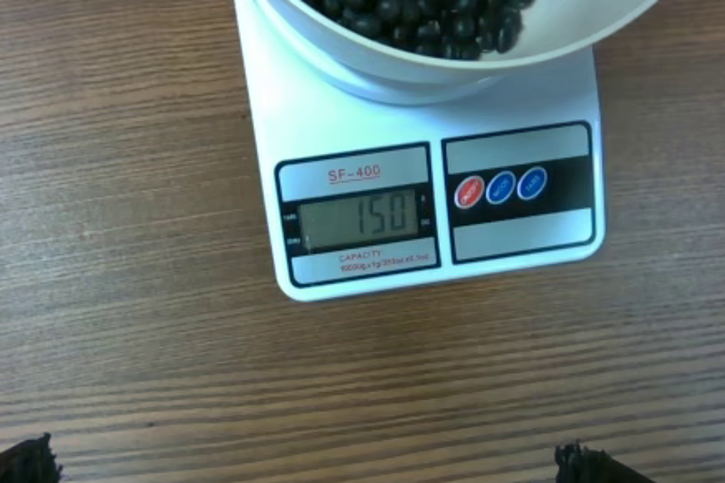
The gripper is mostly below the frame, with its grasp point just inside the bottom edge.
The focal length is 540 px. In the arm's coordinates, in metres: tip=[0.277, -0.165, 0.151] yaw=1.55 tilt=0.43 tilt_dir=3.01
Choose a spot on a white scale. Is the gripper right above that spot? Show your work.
White scale: pixel (423, 193)
Where the gripper would land: (301, 343)
Offset right in the picture ≈ 0.054 m
Offset up in the picture ≈ 0.069 m
Picture right, in the arm's axes = (cos(yaw), sin(yaw)) = (cos(1.55), sin(1.55)) = (0.021, 1.000)
Picture up, in the arm's axes = (-sin(yaw), cos(yaw)) = (-1.000, 0.021)
Move = offset right × picture right + offset up × picture up = 0.054 × (0.021, 1.000) + 0.069 × (-1.000, 0.021) = (-0.068, 0.055) m
New position = tip + move = (0.277, -0.165) + (-0.068, 0.055) = (0.209, -0.110) m
Length of the move = √((-0.068)² + 0.055²) = 0.087 m
Lined up (within 0.02 m)? 0.087 ≥ 0.02, so no
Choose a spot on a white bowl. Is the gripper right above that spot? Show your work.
White bowl: pixel (581, 10)
Where the gripper would land: (301, 343)
Offset right in the picture ≈ 0.096 m
Offset up in the picture ≈ 0.127 m
Picture right, in the arm's axes = (cos(yaw), sin(yaw)) = (cos(1.55), sin(1.55)) = (0.021, 1.000)
Picture up, in the arm's axes = (-sin(yaw), cos(yaw)) = (-1.000, 0.021)
Move = offset right × picture right + offset up × picture up = 0.096 × (0.021, 1.000) + 0.127 × (-1.000, 0.021) = (-0.125, 0.099) m
New position = tip + move = (0.277, -0.165) + (-0.125, 0.099) = (0.152, -0.066) m
Length of the move = √((-0.125)² + 0.099²) = 0.159 m
Lined up (within 0.02 m)? 0.159 ≥ 0.02, so no
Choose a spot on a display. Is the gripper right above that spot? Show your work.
Display: pixel (364, 218)
Where the gripper would land: (301, 343)
Offset right in the picture ≈ 0.027 m
Offset up in the picture ≈ 0.059 m
Picture right, in the arm's axes = (cos(yaw), sin(yaw)) = (cos(1.55), sin(1.55)) = (0.021, 1.000)
Picture up, in the arm's axes = (-sin(yaw), cos(yaw)) = (-1.000, 0.021)
Move = offset right × picture right + offset up × picture up = 0.027 × (0.021, 1.000) + 0.059 × (-1.000, 0.021) = (-0.058, 0.028) m
New position = tip + move = (0.277, -0.165) + (-0.058, 0.028) = (0.219, -0.137) m
Length of the move = √((-0.058)² + 0.028²) = 0.064 m
Lined up (within 0.02 m)? 0.064 ≥ 0.02, so no
